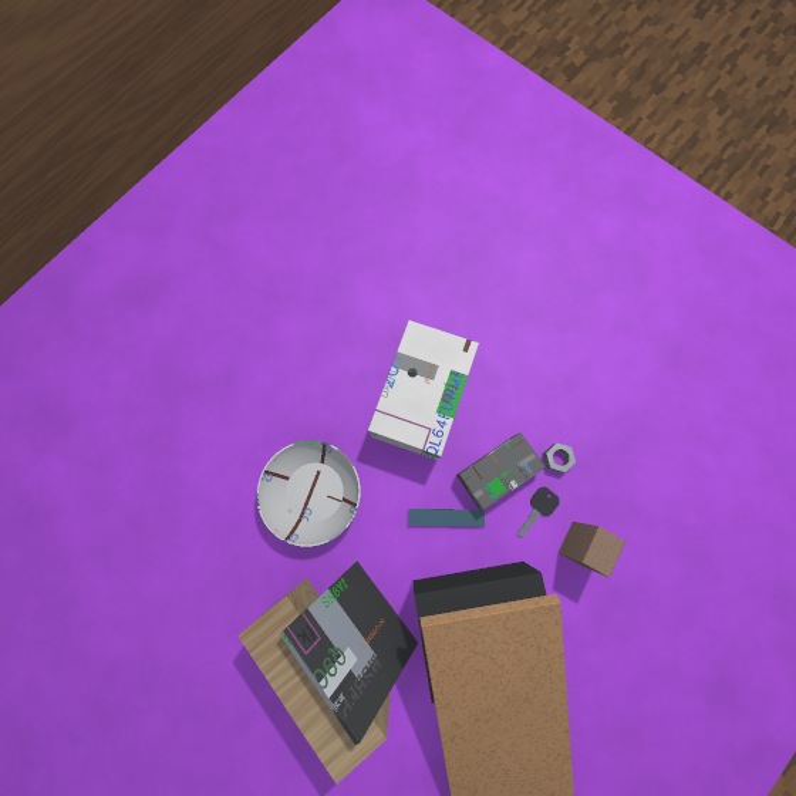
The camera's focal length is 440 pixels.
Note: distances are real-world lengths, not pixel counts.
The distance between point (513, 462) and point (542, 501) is 55 millimetres.
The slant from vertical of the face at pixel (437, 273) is 90 deg.
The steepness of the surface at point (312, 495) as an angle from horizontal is 0 deg.
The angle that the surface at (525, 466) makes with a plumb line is 90 deg.
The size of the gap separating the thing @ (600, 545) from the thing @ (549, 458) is 48 millimetres.
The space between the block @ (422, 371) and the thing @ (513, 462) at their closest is 24 millimetres.
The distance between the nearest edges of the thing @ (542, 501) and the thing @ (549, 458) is 19 millimetres.
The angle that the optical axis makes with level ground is 78 deg.
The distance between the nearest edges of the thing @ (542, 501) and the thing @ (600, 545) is 20 millimetres.
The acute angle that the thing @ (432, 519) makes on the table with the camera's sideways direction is 1 deg.
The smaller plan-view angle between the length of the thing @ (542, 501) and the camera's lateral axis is 49 deg.
